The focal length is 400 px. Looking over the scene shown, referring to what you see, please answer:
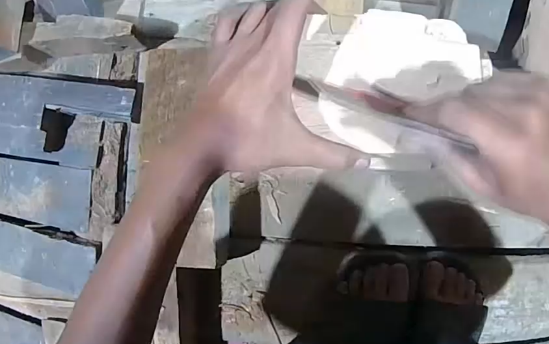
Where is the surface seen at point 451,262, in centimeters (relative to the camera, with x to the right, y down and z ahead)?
(24.8, 12.8, 51.4)

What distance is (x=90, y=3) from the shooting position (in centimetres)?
55.3

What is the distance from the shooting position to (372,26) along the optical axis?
33.2 cm

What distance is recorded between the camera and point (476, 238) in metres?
0.53

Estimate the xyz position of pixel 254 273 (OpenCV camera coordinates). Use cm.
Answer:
(-2.9, 14.2, 54.9)

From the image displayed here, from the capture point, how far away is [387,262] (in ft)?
1.67

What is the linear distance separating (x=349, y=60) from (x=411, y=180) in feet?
0.88

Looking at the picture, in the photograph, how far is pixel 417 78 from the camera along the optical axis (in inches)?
12.72

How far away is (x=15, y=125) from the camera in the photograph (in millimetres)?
559

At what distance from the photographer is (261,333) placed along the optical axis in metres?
0.55

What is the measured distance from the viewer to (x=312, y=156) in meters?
0.31

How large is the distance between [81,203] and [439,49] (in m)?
0.56

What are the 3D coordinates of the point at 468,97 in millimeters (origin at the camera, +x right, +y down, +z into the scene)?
(114, -44, 214)

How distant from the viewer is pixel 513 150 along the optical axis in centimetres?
19.5
